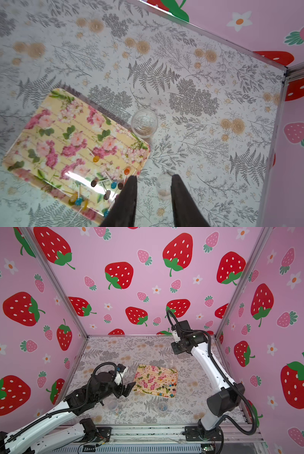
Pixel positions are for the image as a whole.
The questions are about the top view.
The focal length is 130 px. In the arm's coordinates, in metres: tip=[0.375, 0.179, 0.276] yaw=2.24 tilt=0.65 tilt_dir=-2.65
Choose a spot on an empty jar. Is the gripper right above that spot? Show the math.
Empty jar: at (144, 123)
Spot straight below the gripper: (141, 148)
Error right in the picture ≈ 0.007 m
Error up in the picture ≈ 0.063 m
Picture right, in the arm's axes = (cos(yaw), sin(yaw)) = (cos(2.24), sin(2.24)) = (-0.620, 0.784)
Picture up, in the arm's axes = (-sin(yaw), cos(yaw)) = (-0.784, -0.620)
Move = error right * picture right + error up * picture up = 0.007 * (-0.620, 0.784) + 0.063 * (-0.784, -0.620) = (-0.054, -0.034) m
Target = tip + move = (0.375, 0.179) + (-0.054, -0.034) = (0.321, 0.145) m
Length of the move = sqrt((-0.054)^2 + (-0.034)^2) = 0.064 m
Lined up (within 0.02 m)? 0.064 >= 0.02, so no
